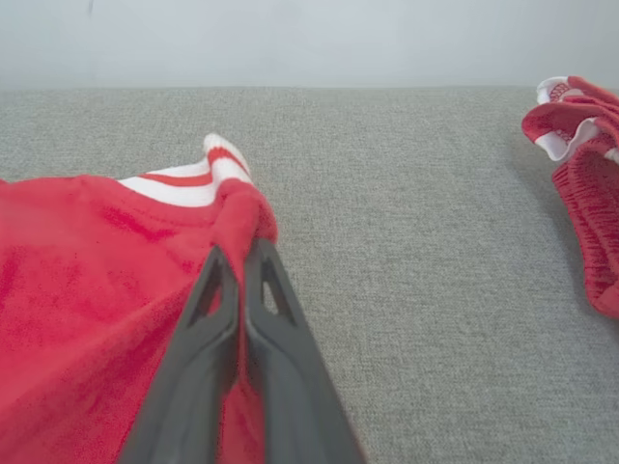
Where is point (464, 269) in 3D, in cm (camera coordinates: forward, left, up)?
(20.5, -6.5, -1.6)

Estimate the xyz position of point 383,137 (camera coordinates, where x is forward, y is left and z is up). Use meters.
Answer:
(0.278, -0.042, 0.055)

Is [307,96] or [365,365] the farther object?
[307,96]

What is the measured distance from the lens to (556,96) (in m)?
0.23

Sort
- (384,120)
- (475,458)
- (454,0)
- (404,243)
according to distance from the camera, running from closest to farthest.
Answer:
(475,458) → (404,243) → (384,120) → (454,0)

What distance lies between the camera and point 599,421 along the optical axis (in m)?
0.16

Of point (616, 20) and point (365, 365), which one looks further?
point (616, 20)

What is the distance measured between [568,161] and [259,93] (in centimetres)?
18.8

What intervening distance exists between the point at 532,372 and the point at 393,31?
0.35 meters

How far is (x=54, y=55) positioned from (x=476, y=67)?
40.5 centimetres

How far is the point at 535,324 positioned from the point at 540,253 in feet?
0.13

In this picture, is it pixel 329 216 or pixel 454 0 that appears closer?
pixel 329 216

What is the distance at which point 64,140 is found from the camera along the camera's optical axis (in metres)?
0.26

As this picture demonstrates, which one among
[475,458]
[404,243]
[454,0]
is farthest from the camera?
[454,0]

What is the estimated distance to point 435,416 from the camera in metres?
0.16

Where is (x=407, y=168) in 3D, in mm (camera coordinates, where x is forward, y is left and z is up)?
(253, -50, 34)

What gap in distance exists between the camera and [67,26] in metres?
0.42

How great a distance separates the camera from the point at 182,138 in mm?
268

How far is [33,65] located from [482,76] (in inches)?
17.24

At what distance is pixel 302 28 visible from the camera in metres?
0.43

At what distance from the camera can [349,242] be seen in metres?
0.21

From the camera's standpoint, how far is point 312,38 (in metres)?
0.44

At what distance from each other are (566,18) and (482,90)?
6.59 inches
